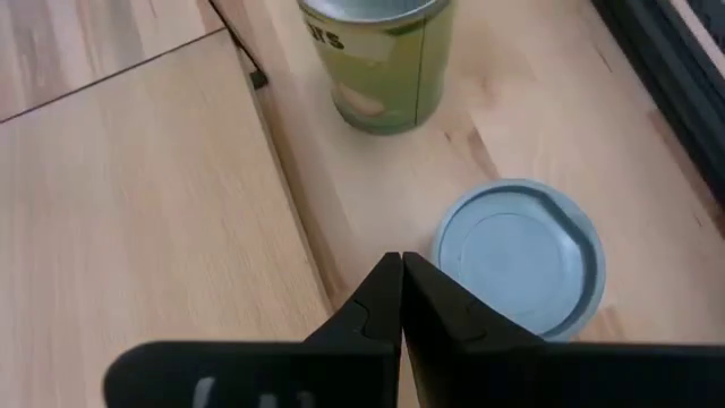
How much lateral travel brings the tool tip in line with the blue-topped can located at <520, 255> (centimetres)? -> 5.3 cm to the right.
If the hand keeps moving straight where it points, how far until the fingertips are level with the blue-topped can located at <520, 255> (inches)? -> 1.6 in.
